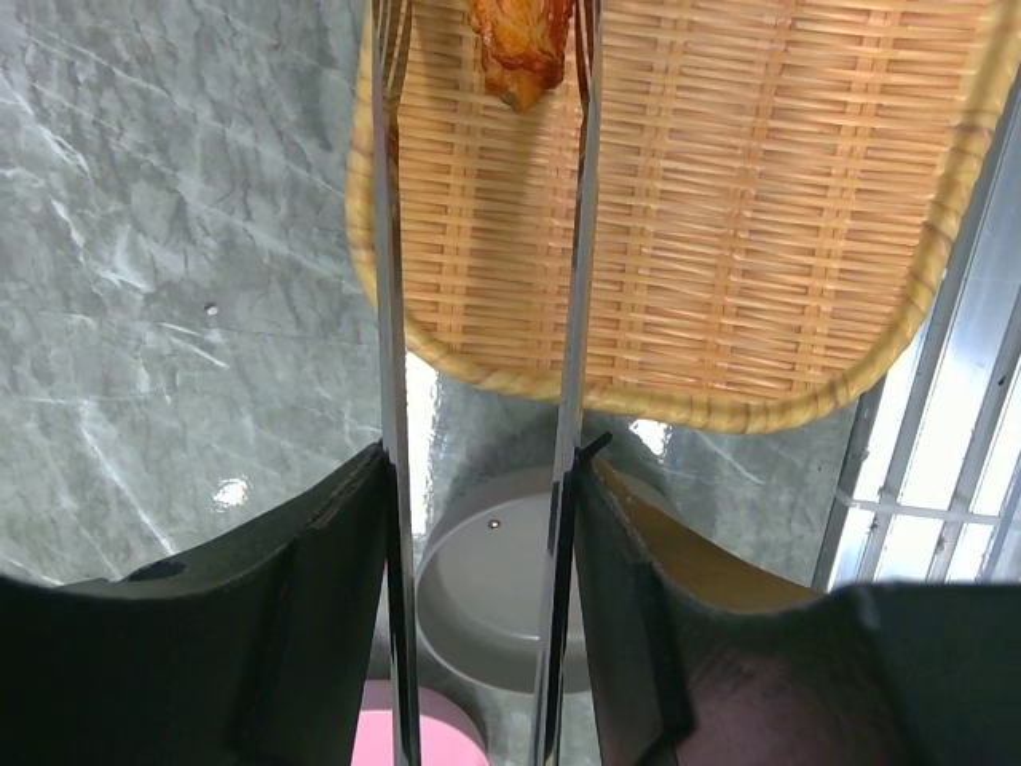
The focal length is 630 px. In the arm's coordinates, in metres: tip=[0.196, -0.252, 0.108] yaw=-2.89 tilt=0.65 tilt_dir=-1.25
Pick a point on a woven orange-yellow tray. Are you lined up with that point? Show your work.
Woven orange-yellow tray: at (792, 147)
Where the gripper would land if lowered straight down: (503, 391)
Offset right in the image ~ 0.096 m
Offset up in the image ~ 0.083 m
Image right, in the arm's axes = (cos(yaw), sin(yaw)) = (cos(-2.89), sin(-2.89)) = (-0.969, -0.249)
Image up, in the arm's axes = (-sin(yaw), cos(yaw)) = (0.249, -0.969)
Move = offset right * image right + offset up * image up = 0.096 * (-0.969, -0.249) + 0.083 * (0.249, -0.969) = (-0.072, -0.104) m
New position = tip + move = (0.196, -0.252) + (-0.072, -0.104) = (0.124, -0.356) m
Length of the move = sqrt((-0.072)**2 + (-0.104)**2) = 0.126 m
Lined up (within 0.02 m)? 0.126 >= 0.02, so no
